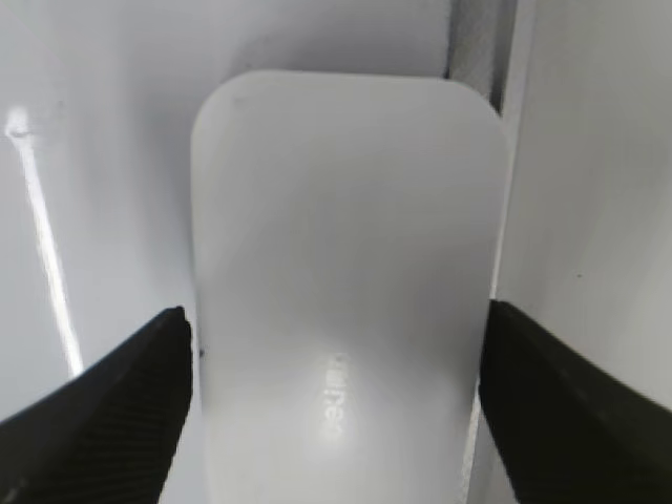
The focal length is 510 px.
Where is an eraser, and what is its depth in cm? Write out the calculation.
Pixel: (342, 263)
Opposite edges: (195, 287), (489, 287)
Apparent size = 489 − 195 = 294 px
True size ≈ 6.3 cm
Depth = focal length × true size ÷ apparent size = 510 × 6.3 ÷ 294 = 10.9 cm
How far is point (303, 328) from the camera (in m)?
0.110
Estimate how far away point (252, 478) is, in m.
0.124
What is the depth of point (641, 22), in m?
0.126
